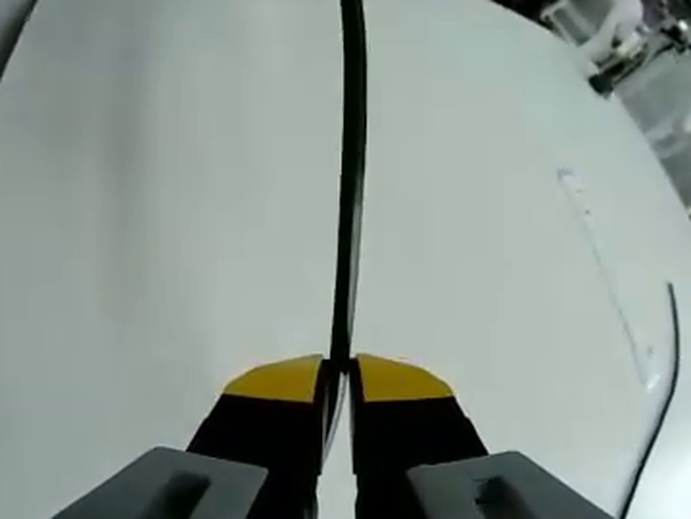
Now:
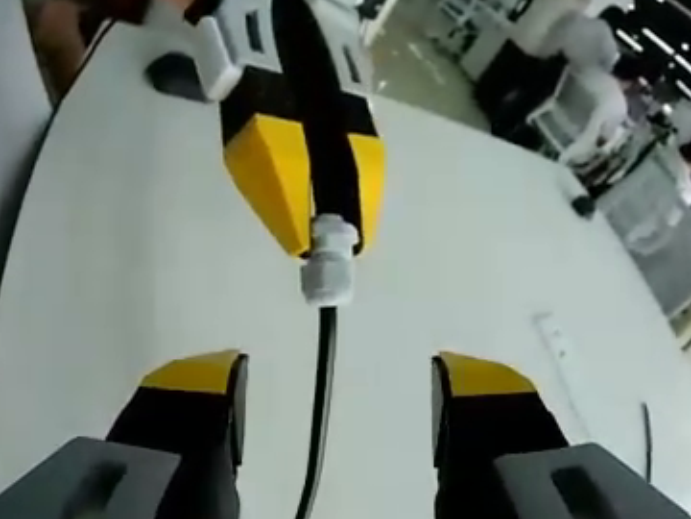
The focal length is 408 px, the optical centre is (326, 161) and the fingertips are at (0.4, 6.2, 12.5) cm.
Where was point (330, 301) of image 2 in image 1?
out of view
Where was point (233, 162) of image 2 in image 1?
out of view
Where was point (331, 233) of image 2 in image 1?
out of view
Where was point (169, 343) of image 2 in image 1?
[167, 198]
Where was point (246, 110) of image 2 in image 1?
out of view
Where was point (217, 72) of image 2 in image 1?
out of view
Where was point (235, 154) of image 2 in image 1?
out of view
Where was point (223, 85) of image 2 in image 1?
out of view
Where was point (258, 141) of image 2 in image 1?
out of view
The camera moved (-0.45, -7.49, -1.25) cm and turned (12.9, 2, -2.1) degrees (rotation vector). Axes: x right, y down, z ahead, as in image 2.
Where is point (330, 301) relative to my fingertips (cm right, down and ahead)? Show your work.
Same point in image 1: out of view, so can't triangulate
Depth by eye ≈ 12.4 cm
Right of the camera = (x − centre x) × depth ÷ focal length = (330 − 326) × 12.4 ÷ 408 = 0.1 cm
Down from the camera = (y − centre y) × depth ÷ focal length = (301 − 161) × 12.4 ÷ 408 = 4.3 cm
From the fingertips = (right, down, depth) − fingertips = (0.1, 4.3, 12.4) − (0.4, 6.2, 12.5) = (-0.3, -1.9, -0.1) cm
Would closing now pinch that exact spot? maybe
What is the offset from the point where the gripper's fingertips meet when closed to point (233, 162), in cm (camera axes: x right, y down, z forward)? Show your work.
Same point in image 1: out of view, so can't triangulate
Depth by eye ≈ 14.2 cm
Right of the camera = (x − centre x) × depth ÷ focal length = (233 − 326) × 14.2 ÷ 408 = -3.2 cm
Down from the camera = (y − centre y) × depth ÷ focal length = (162 − 161) × 14.2 ÷ 408 = 0.0 cm
From the fingertips = (right, down, depth) − fingertips = (-3.2, 0.0, 14.2) − (0.4, 6.2, 12.5) = (-3.6, -6.2, 1.7) cm
Would closing now pinch that exact spot? no
